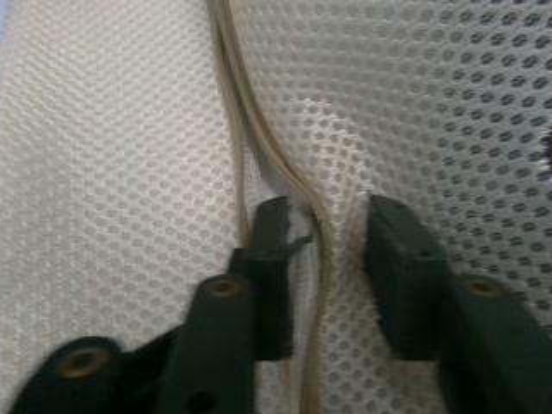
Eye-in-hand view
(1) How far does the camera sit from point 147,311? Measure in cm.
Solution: Approximately 9.0 cm.
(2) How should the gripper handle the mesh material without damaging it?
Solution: Grip it gently and avoid pulling hard, so the mesh doesn't snag or tear.
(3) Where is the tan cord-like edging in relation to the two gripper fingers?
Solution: Between the two fingers
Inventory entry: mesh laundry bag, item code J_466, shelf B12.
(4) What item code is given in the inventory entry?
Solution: The item code is J_466.
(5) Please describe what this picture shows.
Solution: A close-up of pale mesh fabric with tan cord-like edging running down it, and two dark gripper fingers at the bottom of the view.
